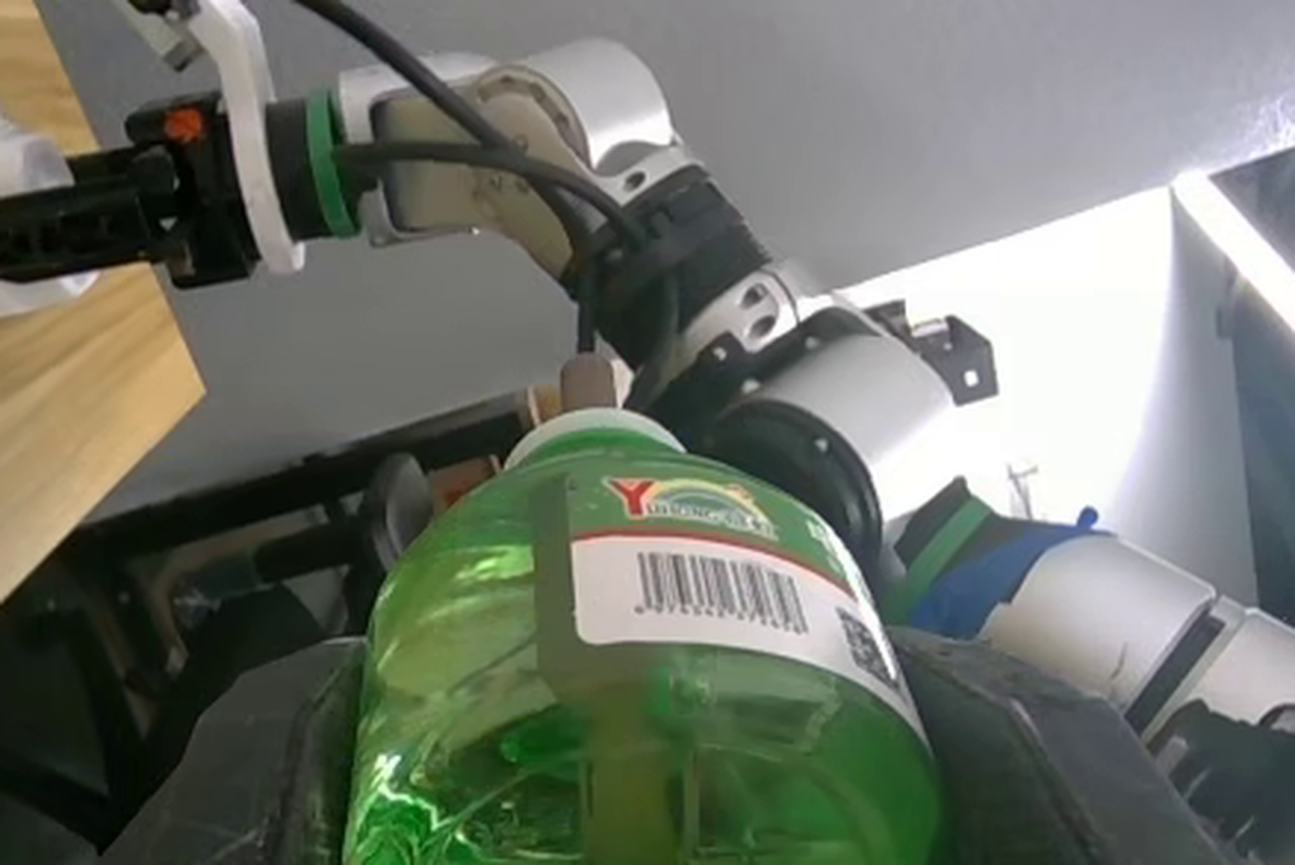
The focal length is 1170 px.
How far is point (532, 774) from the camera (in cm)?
7.6
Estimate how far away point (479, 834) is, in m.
0.08
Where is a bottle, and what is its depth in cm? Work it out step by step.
Pixel: (650, 801)
Edges: (365, 700), (930, 765)
Apparent span = sqrt((930 - 365)^2 + (765 - 700)^2) = 569 px
True span ≈ 3.9 cm
Depth = focal length * true span / apparent span = 1170 * 3.9 / 569 = 8.0 cm
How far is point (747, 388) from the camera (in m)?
0.34
